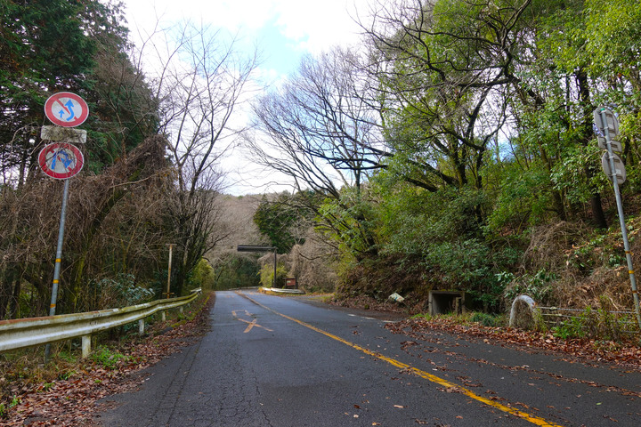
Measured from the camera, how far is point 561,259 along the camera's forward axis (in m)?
9.39

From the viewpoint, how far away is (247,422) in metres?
3.47

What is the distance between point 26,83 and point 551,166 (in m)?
15.3

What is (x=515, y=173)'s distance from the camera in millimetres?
12203

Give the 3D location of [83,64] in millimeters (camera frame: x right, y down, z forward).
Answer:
(-7713, -4848, 12281)

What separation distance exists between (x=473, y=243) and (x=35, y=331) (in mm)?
11167

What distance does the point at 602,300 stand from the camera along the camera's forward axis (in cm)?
688

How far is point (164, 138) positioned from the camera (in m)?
8.85

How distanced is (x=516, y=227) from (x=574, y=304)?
6.33 m

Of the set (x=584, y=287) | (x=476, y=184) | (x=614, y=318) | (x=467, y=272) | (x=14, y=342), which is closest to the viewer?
(x=14, y=342)

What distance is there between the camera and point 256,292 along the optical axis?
48531 millimetres

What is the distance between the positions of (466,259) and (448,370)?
708cm

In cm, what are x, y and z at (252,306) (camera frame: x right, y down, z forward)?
(-343, 468, 1900)

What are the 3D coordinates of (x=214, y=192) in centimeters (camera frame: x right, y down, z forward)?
(-525, -103, 1866)

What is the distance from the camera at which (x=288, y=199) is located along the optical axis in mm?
24156

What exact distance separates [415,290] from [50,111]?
13839 mm

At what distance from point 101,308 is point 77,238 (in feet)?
5.10

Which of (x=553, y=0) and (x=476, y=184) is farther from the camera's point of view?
(x=476, y=184)

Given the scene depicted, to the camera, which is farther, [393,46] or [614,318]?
[393,46]

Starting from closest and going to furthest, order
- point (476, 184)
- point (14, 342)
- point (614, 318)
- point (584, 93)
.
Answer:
point (14, 342) < point (614, 318) < point (584, 93) < point (476, 184)

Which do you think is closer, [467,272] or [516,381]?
[516,381]

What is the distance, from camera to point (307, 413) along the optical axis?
3.64 m

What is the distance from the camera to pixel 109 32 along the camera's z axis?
1291cm
